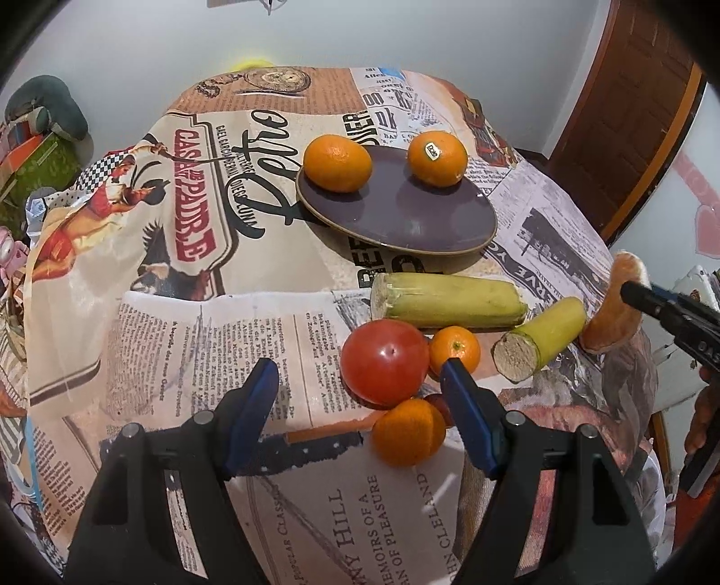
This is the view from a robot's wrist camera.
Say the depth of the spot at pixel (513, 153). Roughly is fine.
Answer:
Approximately 40 cm
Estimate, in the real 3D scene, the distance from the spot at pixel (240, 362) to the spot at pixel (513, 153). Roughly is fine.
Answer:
Approximately 52 cm
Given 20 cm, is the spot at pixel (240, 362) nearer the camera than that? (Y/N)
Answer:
Y
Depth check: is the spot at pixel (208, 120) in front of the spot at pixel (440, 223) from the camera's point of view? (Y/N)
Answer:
N
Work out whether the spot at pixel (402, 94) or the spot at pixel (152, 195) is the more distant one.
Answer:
The spot at pixel (402, 94)
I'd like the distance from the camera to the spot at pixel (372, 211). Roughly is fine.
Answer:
Approximately 24 cm
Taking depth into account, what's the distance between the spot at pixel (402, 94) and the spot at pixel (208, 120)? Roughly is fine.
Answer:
Approximately 34 cm
